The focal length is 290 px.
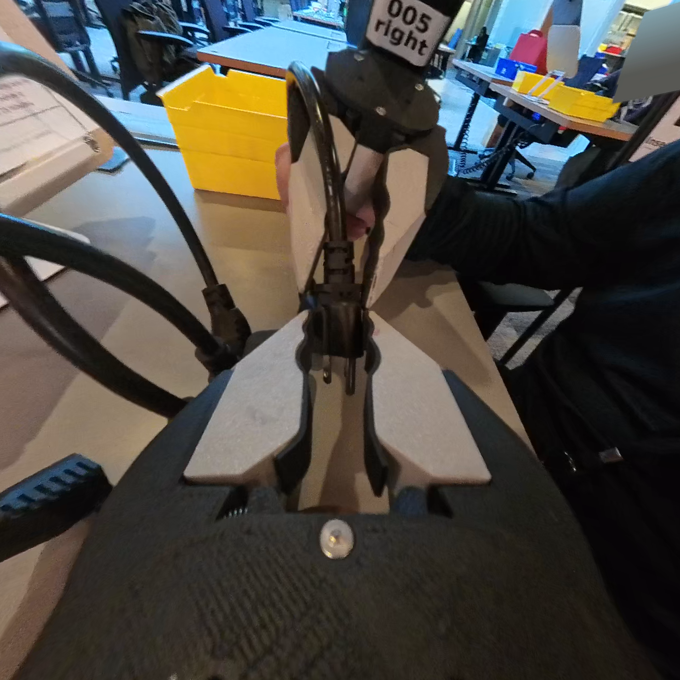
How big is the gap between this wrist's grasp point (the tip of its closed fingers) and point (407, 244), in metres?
0.051

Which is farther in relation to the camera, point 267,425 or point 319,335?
point 319,335

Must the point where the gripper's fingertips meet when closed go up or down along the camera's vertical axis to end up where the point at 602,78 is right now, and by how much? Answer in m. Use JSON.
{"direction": "up", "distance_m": 1.887}

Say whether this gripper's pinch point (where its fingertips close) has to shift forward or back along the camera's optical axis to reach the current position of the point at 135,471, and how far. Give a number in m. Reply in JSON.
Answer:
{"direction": "back", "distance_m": 0.088}

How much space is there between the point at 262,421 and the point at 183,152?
1.368 ft

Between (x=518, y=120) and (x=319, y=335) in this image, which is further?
(x=518, y=120)

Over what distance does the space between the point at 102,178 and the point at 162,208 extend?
0.355ft

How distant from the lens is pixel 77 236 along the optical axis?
290mm

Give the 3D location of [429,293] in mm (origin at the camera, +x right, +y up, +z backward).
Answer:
(102, 53, -326)

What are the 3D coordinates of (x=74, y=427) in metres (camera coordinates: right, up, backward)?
(-0.166, -0.055, -0.179)

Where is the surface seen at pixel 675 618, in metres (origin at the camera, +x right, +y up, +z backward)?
(0.264, -0.219, -0.224)

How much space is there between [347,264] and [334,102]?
0.102m

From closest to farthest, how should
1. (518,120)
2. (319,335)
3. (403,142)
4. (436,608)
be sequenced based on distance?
(436,608)
(319,335)
(403,142)
(518,120)

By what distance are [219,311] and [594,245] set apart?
0.391 metres

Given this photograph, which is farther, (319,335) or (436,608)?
(319,335)

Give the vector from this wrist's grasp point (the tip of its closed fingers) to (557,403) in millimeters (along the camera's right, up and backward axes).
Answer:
(228, -81, -145)

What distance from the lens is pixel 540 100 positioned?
72.30 inches

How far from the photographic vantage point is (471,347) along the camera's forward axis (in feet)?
0.915

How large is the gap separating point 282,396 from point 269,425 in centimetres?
1.1

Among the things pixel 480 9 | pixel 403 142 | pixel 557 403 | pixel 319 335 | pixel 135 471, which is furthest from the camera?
pixel 480 9

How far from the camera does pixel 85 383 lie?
0.198 m

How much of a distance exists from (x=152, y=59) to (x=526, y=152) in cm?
417.0

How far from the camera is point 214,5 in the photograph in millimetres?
2195

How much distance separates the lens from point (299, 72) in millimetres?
131

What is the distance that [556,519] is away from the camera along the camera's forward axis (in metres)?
0.056

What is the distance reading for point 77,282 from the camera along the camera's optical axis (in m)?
0.256

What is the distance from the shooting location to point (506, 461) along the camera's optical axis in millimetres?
67
